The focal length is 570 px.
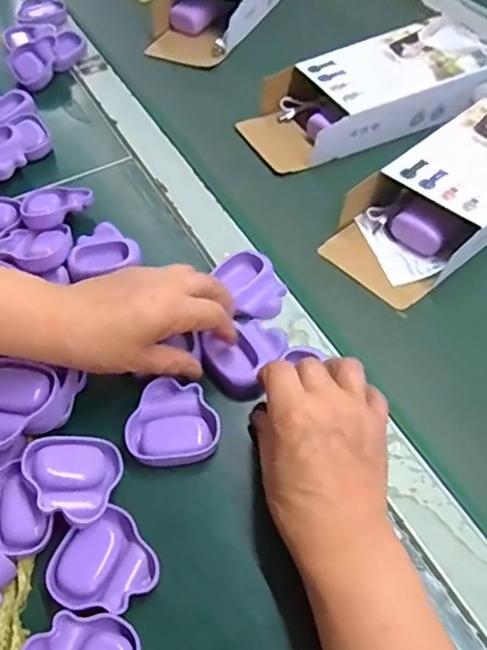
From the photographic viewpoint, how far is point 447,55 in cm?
59.3

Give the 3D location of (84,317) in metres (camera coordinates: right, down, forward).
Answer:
(-0.099, -0.003, 0.342)

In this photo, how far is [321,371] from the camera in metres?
0.36

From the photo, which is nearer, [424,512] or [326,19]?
[424,512]

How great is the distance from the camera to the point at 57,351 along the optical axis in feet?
1.13

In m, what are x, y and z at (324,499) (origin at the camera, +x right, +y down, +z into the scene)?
(0.043, 0.098, 0.311)

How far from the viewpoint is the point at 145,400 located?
15.71 inches

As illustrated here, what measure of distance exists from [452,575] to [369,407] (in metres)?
0.11

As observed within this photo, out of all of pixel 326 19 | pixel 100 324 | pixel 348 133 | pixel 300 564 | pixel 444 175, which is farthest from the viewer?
pixel 326 19

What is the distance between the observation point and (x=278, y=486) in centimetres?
32.5

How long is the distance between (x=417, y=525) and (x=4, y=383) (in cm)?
28.3

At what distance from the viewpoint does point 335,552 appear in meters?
0.30

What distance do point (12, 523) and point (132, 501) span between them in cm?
7.7

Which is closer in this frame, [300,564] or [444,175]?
[300,564]

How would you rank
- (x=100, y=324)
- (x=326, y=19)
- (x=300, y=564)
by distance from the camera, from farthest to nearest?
(x=326, y=19) > (x=100, y=324) > (x=300, y=564)

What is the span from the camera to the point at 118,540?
33.8 cm

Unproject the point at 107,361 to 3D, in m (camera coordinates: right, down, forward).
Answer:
(-0.090, 0.026, 0.363)

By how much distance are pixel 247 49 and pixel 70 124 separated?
23.0cm

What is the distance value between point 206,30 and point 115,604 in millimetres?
655

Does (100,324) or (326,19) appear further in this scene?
(326,19)

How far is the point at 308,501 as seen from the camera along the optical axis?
313mm

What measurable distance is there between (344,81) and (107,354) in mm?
371

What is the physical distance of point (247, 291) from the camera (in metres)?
0.46
